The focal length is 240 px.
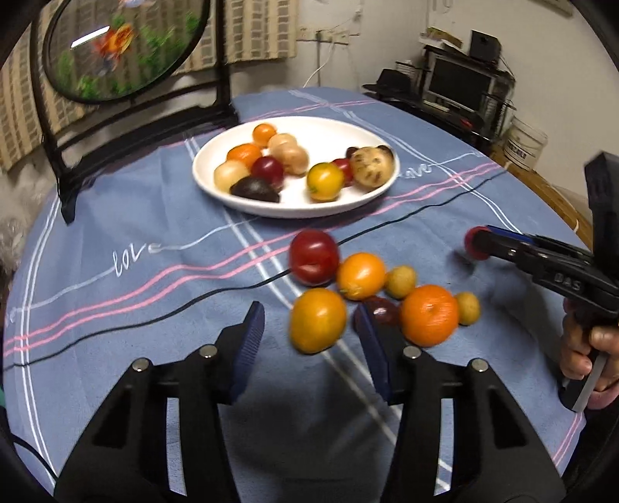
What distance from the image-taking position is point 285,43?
0.73m

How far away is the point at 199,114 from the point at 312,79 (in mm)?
920

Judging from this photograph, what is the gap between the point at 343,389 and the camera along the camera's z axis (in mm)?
132

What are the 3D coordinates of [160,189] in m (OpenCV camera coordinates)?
(-0.189, -0.071, 0.254)

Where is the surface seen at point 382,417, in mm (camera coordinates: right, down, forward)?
(47, 109, 117)

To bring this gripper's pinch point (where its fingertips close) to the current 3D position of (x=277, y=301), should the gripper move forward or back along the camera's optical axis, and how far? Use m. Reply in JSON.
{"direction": "forward", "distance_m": 0.044}

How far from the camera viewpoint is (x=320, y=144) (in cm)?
34.1

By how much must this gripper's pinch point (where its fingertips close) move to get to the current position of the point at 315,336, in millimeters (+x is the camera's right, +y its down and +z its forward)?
(4, 19, 3)

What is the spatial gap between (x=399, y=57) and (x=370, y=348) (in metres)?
1.72

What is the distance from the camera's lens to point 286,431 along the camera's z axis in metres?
0.11

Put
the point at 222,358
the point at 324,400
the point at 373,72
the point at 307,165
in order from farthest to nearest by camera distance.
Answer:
the point at 373,72 > the point at 307,165 > the point at 324,400 > the point at 222,358

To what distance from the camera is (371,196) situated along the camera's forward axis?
0.687 feet

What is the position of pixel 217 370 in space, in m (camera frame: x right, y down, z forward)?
(-0.031, 0.042, 0.068)

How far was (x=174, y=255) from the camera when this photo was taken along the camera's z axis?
0.618 feet

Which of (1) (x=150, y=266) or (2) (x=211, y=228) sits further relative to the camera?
(2) (x=211, y=228)

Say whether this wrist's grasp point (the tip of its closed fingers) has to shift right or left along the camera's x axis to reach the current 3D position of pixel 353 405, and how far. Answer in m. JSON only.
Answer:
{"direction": "right", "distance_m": 0.028}

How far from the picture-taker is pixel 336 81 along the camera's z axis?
3.566ft

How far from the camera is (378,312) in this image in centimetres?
14.9

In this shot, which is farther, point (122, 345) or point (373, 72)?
point (373, 72)

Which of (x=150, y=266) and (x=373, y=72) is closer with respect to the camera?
(x=150, y=266)

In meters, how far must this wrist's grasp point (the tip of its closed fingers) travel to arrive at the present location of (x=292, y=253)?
0.05

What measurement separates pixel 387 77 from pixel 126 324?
4.693ft

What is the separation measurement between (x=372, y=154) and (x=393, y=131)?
0.23 metres

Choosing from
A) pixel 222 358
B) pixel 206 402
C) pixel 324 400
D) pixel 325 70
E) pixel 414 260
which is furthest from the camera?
pixel 325 70

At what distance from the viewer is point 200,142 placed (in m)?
0.37

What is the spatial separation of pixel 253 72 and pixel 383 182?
1016 millimetres
